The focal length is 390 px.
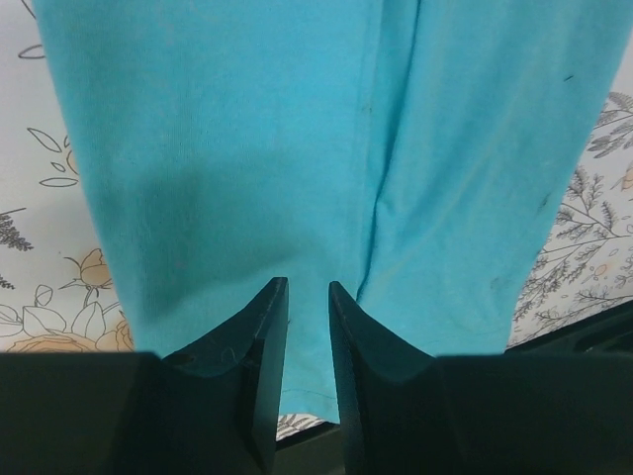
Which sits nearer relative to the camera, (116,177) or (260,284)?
(116,177)

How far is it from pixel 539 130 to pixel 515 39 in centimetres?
4.5

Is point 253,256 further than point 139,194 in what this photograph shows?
Yes

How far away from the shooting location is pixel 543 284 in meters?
0.242

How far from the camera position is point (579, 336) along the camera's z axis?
0.286m

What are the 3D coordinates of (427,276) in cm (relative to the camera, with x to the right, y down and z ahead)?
(6.1, 1.8, 19.8)

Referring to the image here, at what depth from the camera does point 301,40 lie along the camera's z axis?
0.409 ft

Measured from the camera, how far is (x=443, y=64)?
14.5 centimetres

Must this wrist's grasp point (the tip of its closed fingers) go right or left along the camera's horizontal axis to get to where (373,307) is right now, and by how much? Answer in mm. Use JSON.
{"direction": "right", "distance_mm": 34}

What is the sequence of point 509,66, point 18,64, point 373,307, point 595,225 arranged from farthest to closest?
point 595,225 > point 373,307 > point 509,66 > point 18,64

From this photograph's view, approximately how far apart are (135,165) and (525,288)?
0.746ft

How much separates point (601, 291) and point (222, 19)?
0.292 m

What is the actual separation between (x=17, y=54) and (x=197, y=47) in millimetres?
51

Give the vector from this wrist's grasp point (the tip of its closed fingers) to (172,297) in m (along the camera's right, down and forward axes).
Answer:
(-0.054, 0.005, 0.009)

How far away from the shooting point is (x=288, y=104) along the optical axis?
13.4 centimetres

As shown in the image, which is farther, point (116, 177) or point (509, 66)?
point (509, 66)

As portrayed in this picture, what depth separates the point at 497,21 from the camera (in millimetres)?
144

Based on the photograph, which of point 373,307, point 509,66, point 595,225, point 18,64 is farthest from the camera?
point 595,225

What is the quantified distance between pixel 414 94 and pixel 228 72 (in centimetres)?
6.7

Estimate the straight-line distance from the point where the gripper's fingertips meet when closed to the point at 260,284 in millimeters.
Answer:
30

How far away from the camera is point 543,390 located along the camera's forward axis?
31mm

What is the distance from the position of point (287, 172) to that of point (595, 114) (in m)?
0.149

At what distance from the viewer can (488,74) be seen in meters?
0.152

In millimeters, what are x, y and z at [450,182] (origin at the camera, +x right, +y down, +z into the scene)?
(62, -26, 169)

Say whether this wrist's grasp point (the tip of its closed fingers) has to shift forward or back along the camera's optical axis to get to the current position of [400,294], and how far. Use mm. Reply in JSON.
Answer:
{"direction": "forward", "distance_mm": 50}

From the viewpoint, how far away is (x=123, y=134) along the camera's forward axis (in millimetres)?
123

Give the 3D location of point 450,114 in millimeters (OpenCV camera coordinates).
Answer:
(57, -51, 155)
